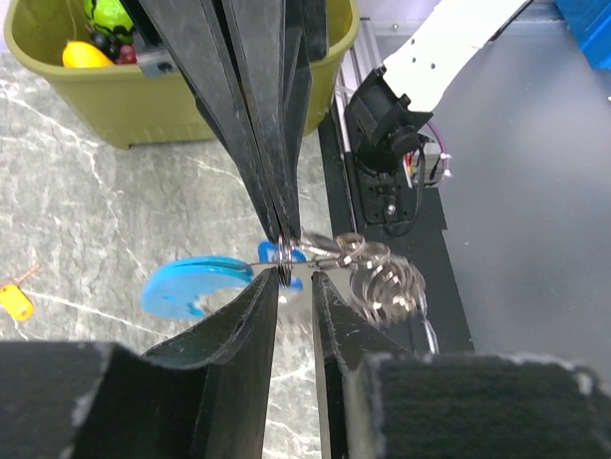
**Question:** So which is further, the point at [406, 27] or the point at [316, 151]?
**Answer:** the point at [406, 27]

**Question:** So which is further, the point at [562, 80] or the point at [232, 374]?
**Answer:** the point at [562, 80]

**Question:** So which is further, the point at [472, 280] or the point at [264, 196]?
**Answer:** the point at [472, 280]

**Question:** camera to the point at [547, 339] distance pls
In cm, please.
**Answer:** 48.1 centimetres

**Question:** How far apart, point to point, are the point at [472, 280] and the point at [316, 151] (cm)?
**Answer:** 28.1 centimetres

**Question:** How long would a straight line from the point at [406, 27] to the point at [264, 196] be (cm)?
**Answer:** 68.8 centimetres

